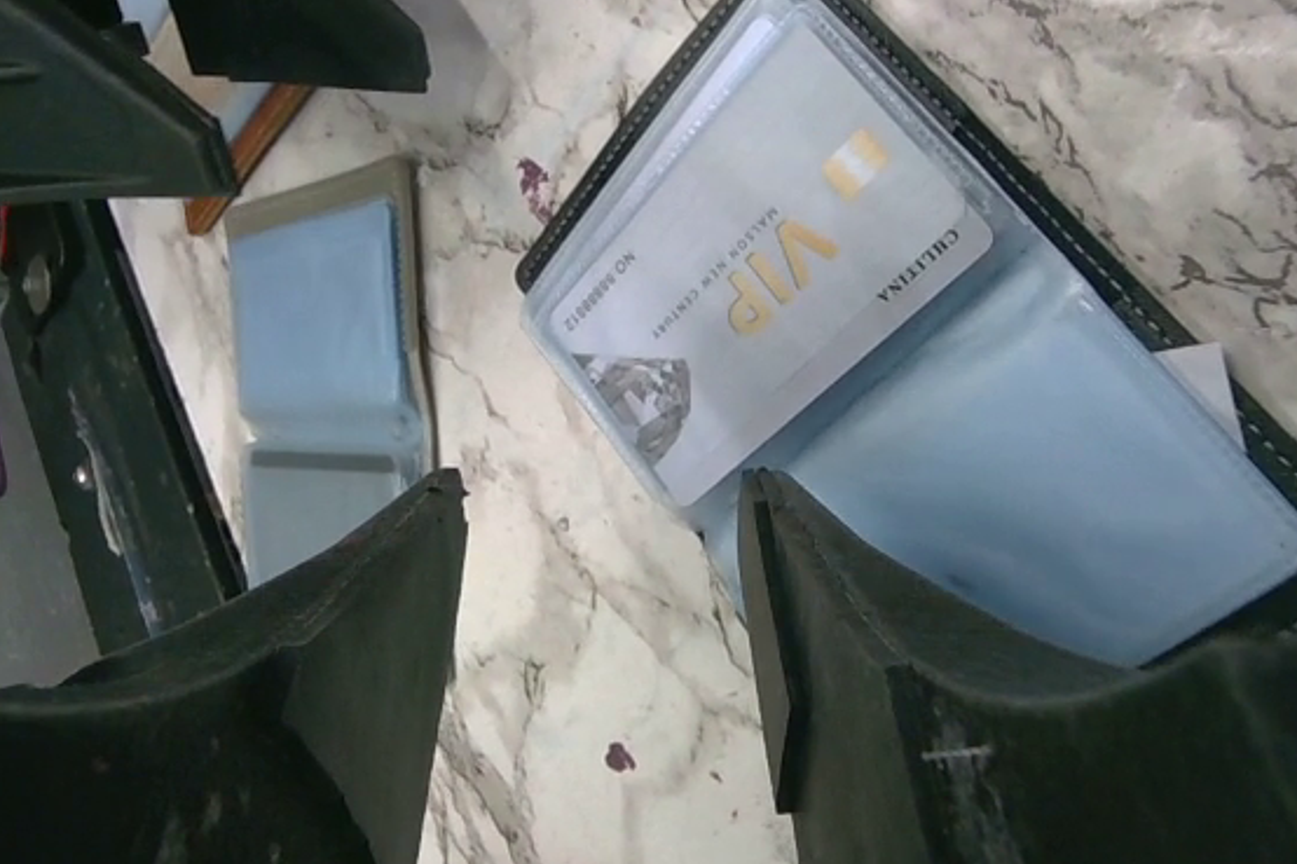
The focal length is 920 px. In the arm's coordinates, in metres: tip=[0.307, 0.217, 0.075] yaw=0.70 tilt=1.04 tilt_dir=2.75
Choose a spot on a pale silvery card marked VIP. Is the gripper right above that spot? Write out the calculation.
Pale silvery card marked VIP: pixel (773, 268)
Where the gripper would land: (756, 466)
Error right in the picture ≈ 0.008 m
Error up in the picture ≈ 0.039 m
Picture right, in the arm's axes = (cos(yaw), sin(yaw)) = (cos(0.70), sin(0.70)) = (0.765, 0.644)
Picture up, in the arm's axes = (-sin(yaw), cos(yaw)) = (-0.644, 0.765)
Move = error right · picture right + error up · picture up = 0.008 · (0.765, 0.644) + 0.039 · (-0.644, 0.765) = (-0.019, 0.035) m
Target = tip + move = (0.307, 0.217) + (-0.019, 0.035) = (0.288, 0.252) m
Distance to move = √((-0.019)² + 0.035²) = 0.040 m
Lined up (within 0.02 m)? 0.040 ≥ 0.02, so no
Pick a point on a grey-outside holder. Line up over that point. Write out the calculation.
Grey-outside holder: pixel (324, 350)
Where the gripper would land: (756, 466)
Error right in the picture ≈ -0.161 m
Error up in the picture ≈ 0.028 m
Picture right, in the arm's axes = (cos(yaw), sin(yaw)) = (cos(0.70), sin(0.70)) = (0.765, 0.644)
Picture up, in the arm's axes = (-sin(yaw), cos(yaw)) = (-0.644, 0.765)
Move = error right · picture right + error up · picture up = -0.161 · (0.765, 0.644) + 0.028 · (-0.644, 0.765) = (-0.141, -0.082) m
Target = tip + move = (0.307, 0.217) + (-0.141, -0.082) = (0.166, 0.135) m
Distance to move = √((-0.141)² + (-0.082)²) = 0.163 m
Lined up already (within 0.02 m)? 0.163 ≥ 0.02, so no
